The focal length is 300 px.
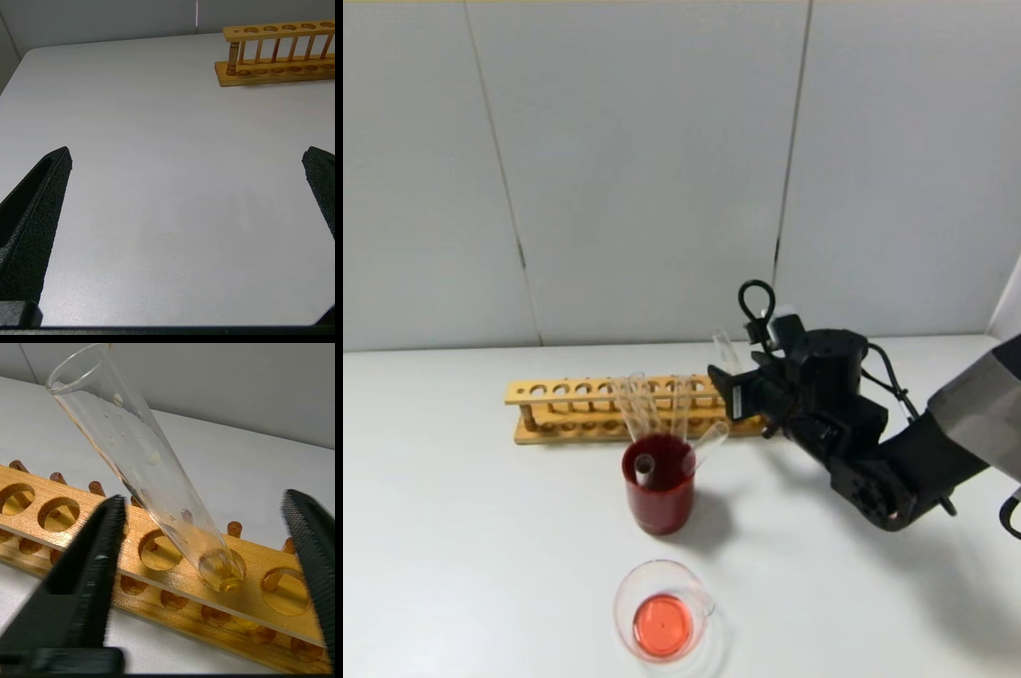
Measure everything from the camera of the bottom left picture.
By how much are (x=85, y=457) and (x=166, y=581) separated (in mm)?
217

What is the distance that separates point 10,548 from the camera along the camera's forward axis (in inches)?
9.45

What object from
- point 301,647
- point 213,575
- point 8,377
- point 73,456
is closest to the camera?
point 213,575

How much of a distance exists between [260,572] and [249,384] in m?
0.215

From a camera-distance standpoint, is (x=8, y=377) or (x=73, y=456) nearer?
(x=73, y=456)

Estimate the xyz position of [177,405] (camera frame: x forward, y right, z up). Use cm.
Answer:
(34.3, 1.2, 11.9)

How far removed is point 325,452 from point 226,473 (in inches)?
4.10

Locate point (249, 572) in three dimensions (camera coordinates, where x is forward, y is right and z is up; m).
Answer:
(0.135, 0.037, -0.028)

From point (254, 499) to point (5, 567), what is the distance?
8.49 inches

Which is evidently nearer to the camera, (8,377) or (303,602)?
(303,602)

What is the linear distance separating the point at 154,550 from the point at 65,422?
213mm

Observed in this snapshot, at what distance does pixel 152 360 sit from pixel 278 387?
0.425 feet

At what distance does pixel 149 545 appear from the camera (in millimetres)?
223

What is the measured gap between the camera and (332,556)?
8.7cm

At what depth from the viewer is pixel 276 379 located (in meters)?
0.271

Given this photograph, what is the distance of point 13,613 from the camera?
0.224m

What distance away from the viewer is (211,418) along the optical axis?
1.107 ft

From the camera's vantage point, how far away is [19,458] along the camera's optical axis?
326 mm

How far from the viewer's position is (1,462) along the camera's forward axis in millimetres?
324

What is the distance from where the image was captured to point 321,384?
10.13 inches

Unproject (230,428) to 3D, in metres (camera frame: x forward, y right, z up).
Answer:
(0.327, 0.068, 0.088)

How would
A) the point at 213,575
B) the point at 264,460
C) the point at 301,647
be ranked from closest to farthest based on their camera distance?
the point at 213,575, the point at 301,647, the point at 264,460
